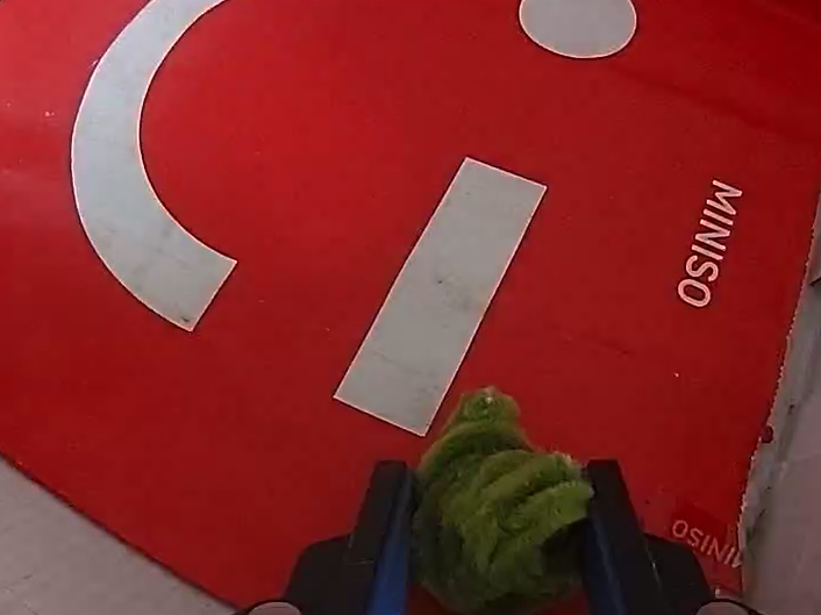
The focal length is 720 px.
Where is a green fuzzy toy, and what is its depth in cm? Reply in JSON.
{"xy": [499, 505], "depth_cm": 10.3}
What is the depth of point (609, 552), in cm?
8.9
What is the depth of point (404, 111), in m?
0.173
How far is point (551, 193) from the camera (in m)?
0.165
